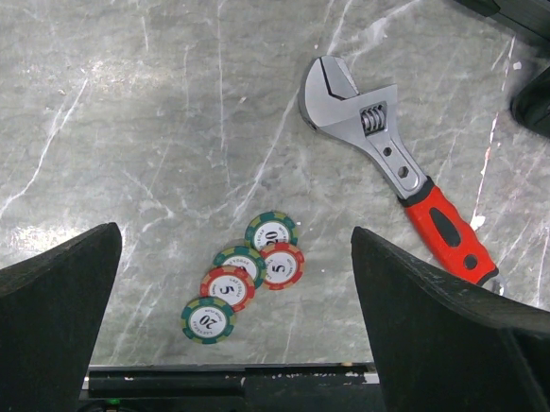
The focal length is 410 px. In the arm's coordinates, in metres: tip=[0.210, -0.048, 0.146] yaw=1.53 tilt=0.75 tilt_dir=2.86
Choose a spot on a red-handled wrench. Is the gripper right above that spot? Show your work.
Red-handled wrench: pixel (350, 114)
Spot straight below the gripper: (198, 180)
Gap right in the image ≈ 0.101 m
Gap up in the image ≈ 0.046 m
Image right, in the arm's axes = (cos(yaw), sin(yaw)) = (cos(1.53), sin(1.53)) = (0.041, 0.999)
Image up, in the arm's axes = (-sin(yaw), cos(yaw)) = (-0.999, 0.041)
Move = gap right × image right + gap up × image up = 0.101 × (0.041, 0.999) + 0.046 × (-0.999, 0.041) = (-0.042, 0.103) m
New position = tip + move = (0.210, -0.048) + (-0.042, 0.103) = (0.168, 0.055) m
Distance to move = √((-0.042)² + 0.103²) = 0.111 m
Lined up (within 0.02 m)? 0.111 ≥ 0.02, so no
